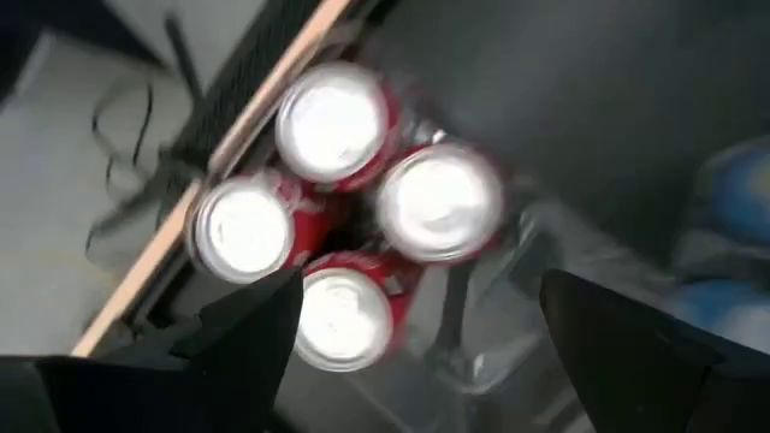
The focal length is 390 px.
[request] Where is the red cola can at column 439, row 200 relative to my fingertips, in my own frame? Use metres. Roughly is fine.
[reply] Right by 0.01 m / up by 0.00 m / forward by 0.07 m
